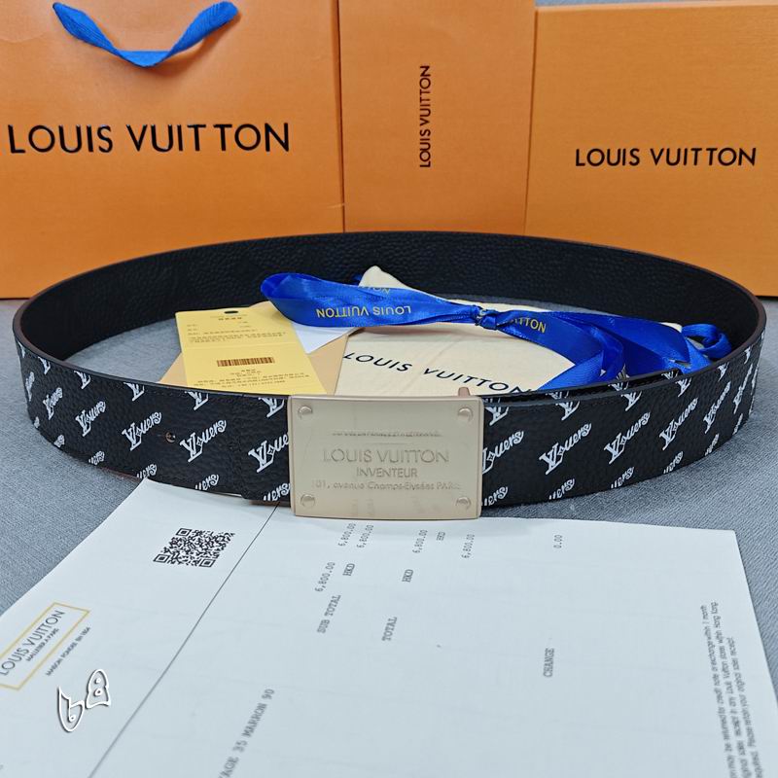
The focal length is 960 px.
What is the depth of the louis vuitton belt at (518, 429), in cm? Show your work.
Endpoints: (14, 348), (759, 367)
True span: about 36.0 cm
Span in the image = sqrt((759 - 14)^2 + (367 - 348)^2) = 745 px
Distance from the camera = focal length * true span / span in the image = 960 * 36.0 / 745 = 46.4 cm
